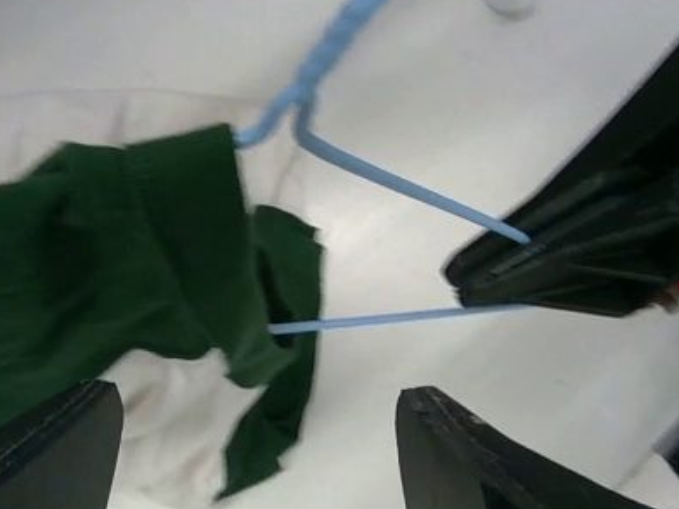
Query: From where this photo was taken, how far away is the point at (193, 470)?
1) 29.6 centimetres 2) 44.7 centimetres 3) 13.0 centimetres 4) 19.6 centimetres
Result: 2
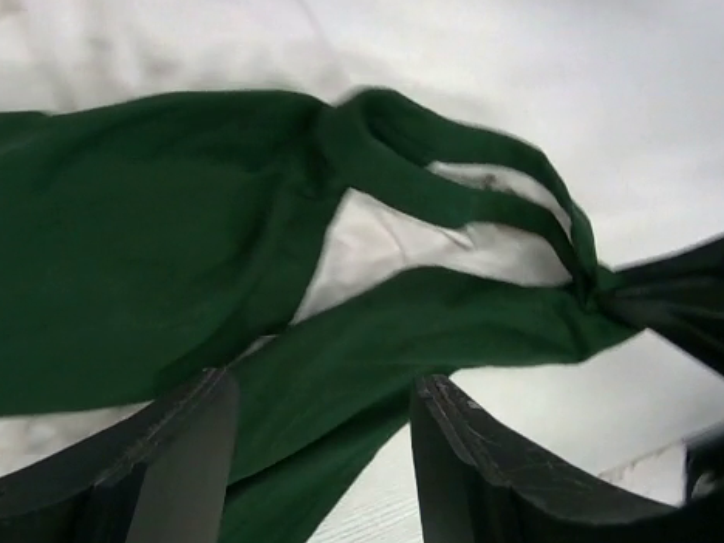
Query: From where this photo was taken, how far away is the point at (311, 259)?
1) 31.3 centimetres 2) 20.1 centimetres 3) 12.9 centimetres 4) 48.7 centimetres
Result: 1
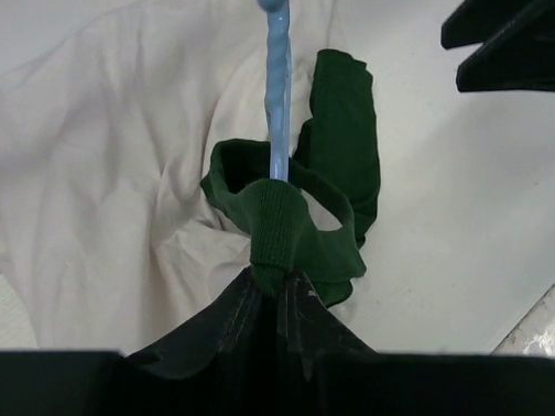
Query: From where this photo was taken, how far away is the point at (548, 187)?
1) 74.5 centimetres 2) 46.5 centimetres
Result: 2
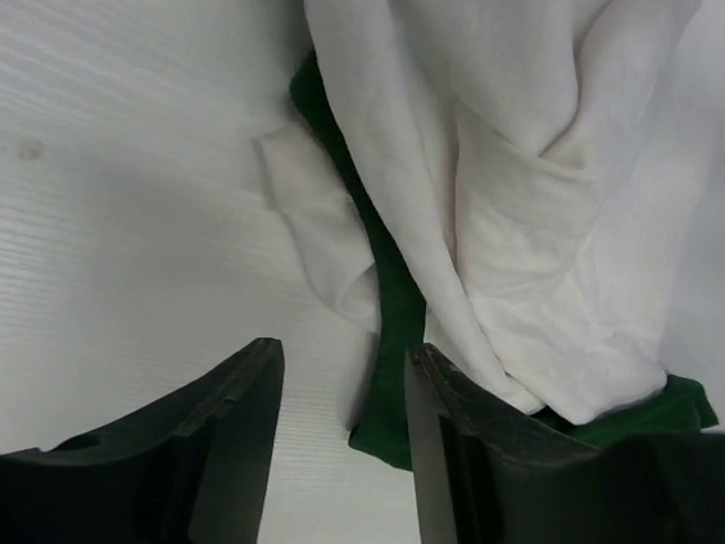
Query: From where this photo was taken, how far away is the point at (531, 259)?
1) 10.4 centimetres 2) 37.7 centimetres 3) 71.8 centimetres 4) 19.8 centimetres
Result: 4
